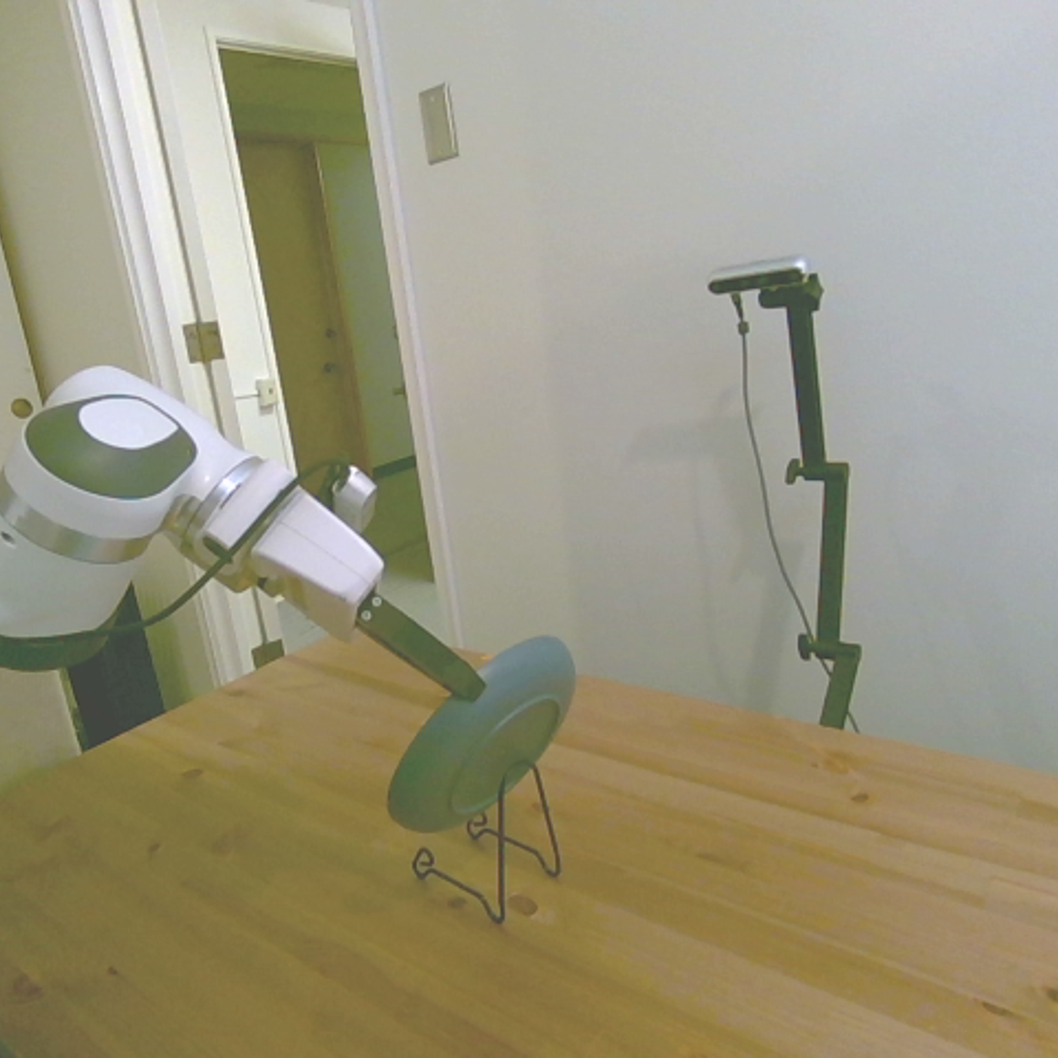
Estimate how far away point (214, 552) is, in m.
0.571
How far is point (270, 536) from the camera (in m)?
0.530
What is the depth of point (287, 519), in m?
0.533
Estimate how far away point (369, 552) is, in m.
0.531
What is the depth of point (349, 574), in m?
0.524
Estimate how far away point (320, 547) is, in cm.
52.6
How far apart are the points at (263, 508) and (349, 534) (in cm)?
5.7
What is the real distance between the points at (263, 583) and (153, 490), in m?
0.114
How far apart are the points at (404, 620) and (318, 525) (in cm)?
10.9
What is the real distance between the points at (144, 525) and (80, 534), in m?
0.036
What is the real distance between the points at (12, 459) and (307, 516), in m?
0.171
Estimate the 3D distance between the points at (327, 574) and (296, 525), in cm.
3.7
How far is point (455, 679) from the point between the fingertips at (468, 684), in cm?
1.4
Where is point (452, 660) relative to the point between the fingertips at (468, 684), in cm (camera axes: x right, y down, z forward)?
-1.1, -1.8, -0.8
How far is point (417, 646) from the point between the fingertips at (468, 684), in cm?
4.8
